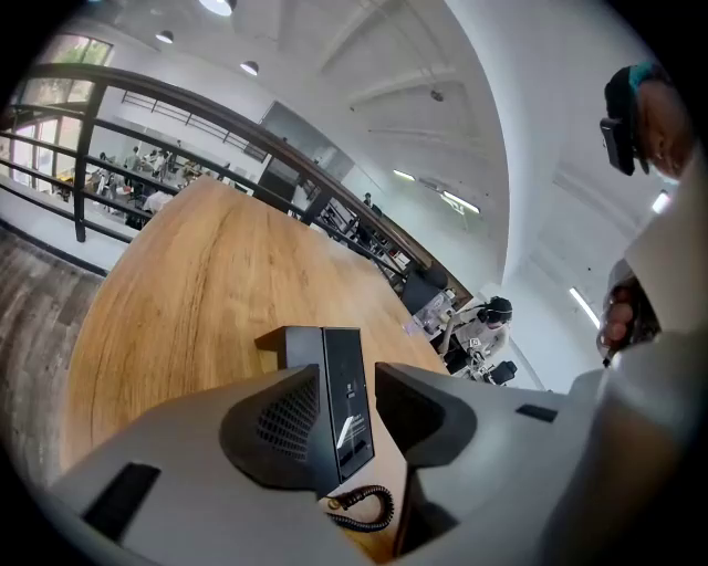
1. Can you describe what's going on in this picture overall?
A gripper is reaching over a wooden table towards a dark, box-shaped object with a glossy black face. Around it is a bright room with white walls, ceiling lights and a dark railing, beyond which people can be seen. Someone wearing dark headgear is close by on the right, and another person in a cap is further back.
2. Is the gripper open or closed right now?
The gripper is open, with a gap between its jaws.
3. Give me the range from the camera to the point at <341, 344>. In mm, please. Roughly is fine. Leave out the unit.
194
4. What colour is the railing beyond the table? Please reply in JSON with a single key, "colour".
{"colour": "dark brown"}
